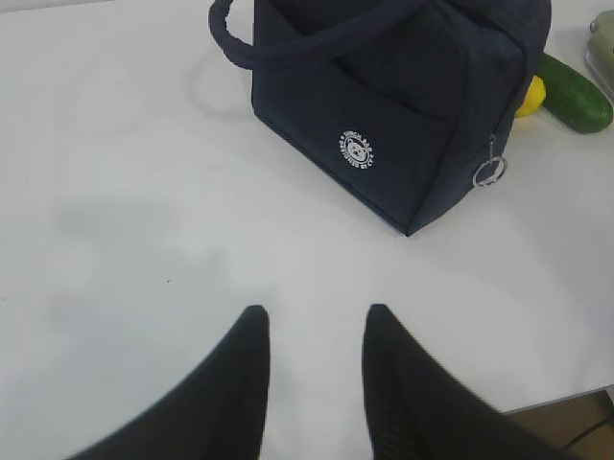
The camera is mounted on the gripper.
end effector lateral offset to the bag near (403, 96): Right by 6cm
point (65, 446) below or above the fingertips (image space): Below
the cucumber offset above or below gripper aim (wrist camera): Up by 2cm
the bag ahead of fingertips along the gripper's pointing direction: 22cm
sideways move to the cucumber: Right by 25cm
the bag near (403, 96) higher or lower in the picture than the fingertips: Higher
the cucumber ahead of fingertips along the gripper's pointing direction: 37cm
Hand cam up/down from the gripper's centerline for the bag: Up
